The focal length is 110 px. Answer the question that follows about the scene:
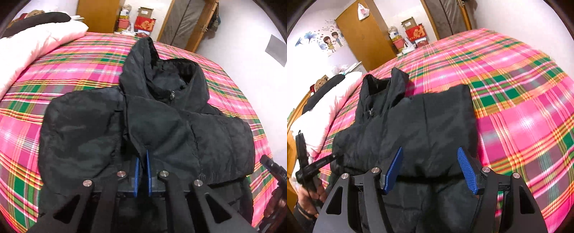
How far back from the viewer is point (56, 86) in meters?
0.235

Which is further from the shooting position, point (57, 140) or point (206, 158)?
point (206, 158)

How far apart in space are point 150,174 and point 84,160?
0.276 ft

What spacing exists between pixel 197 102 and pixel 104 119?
219 millimetres

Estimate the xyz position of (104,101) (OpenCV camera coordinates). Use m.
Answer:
(-0.057, -0.033, 0.159)

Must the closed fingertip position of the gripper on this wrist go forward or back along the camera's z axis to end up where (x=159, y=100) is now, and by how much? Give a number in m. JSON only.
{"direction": "forward", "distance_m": 0.108}

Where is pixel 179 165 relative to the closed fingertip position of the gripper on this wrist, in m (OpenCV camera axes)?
(0.049, 0.021, 0.000)

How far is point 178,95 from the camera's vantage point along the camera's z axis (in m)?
0.245

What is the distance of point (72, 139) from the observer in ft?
0.396

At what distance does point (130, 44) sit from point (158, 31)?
2.049m

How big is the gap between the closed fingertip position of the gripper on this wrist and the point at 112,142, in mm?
39

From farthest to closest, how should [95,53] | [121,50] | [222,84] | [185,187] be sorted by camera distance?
[222,84] > [121,50] > [95,53] > [185,187]

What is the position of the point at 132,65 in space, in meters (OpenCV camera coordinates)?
(-0.023, -0.143, 0.246)

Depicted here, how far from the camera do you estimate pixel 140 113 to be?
5.42 inches

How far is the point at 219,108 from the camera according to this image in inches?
14.56

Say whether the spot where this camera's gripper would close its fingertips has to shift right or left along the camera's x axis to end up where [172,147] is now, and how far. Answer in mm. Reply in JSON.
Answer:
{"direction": "right", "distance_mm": 40}

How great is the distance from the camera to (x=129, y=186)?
2.67 inches

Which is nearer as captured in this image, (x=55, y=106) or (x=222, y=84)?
(x=55, y=106)

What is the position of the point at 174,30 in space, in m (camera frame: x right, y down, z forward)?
(0.810, -2.315, 1.948)

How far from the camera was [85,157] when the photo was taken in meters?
0.116

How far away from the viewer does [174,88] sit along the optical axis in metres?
0.269

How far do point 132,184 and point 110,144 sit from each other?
0.074m

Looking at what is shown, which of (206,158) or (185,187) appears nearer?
(185,187)

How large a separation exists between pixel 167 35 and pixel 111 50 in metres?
2.580

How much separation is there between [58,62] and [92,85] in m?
0.271

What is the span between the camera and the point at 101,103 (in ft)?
0.508

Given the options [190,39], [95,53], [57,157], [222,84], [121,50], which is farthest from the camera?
[190,39]
